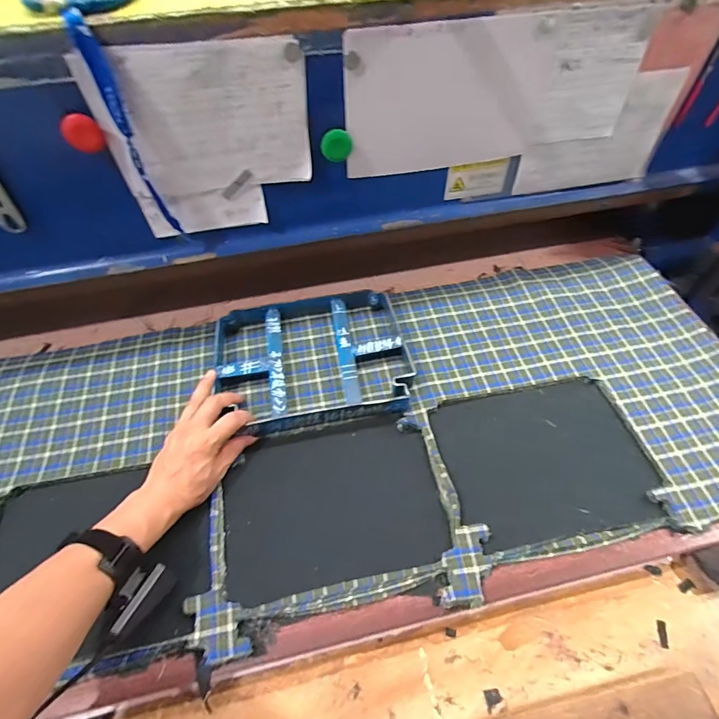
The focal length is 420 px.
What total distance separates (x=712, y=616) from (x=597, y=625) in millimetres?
125

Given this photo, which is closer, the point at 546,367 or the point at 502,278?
the point at 546,367

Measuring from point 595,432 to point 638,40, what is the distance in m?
0.487

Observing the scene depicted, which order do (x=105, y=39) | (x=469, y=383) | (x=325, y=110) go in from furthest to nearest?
(x=469, y=383)
(x=325, y=110)
(x=105, y=39)

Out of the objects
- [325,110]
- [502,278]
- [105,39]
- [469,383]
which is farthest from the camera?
[502,278]

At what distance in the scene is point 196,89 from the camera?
44.1 cm

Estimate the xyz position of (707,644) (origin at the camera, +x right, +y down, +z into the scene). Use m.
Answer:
(0.360, 0.294, 0.429)

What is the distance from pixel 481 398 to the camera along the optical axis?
0.559 m

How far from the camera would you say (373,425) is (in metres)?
0.549

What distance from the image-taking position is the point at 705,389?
1.838 ft

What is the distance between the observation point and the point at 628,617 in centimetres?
44.7

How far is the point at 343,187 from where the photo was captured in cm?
58.3

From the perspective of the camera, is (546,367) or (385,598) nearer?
(385,598)

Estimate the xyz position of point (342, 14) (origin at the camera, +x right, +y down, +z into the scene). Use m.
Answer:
(-0.018, -0.354, 0.425)

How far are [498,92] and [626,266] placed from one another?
36.7cm

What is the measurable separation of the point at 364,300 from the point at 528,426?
0.294 meters

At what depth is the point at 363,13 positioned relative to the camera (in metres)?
0.428

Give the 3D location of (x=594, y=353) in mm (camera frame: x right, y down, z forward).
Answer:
(337, -9, 595)

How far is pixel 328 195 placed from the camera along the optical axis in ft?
1.913

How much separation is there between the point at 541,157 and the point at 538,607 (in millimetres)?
586

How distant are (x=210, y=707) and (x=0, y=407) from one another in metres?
0.475

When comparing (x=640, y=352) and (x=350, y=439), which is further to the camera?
(x=640, y=352)

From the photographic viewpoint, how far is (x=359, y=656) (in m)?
0.433
